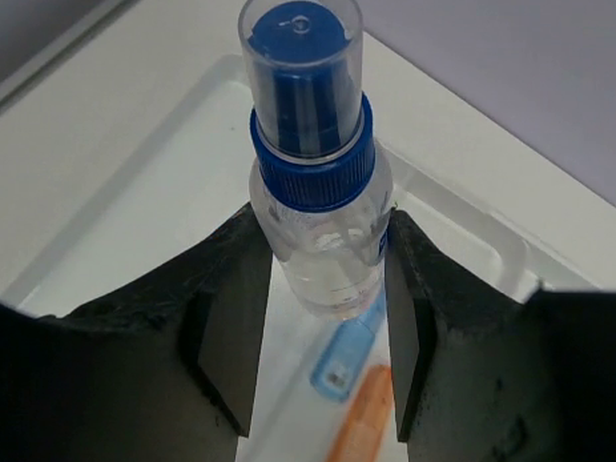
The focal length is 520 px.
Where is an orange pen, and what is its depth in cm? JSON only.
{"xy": [353, 454], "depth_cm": 31.1}
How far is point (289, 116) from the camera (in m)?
0.087
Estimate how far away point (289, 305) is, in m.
0.345
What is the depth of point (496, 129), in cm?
45.2
